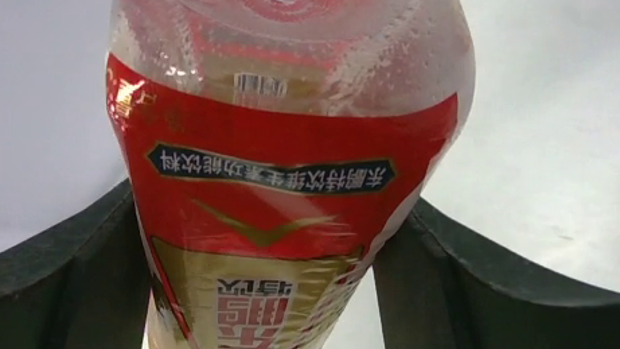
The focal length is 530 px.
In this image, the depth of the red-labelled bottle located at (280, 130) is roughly 3.0 inches.
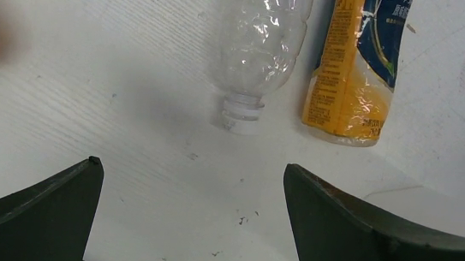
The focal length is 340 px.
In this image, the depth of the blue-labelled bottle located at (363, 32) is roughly 9.6 inches.
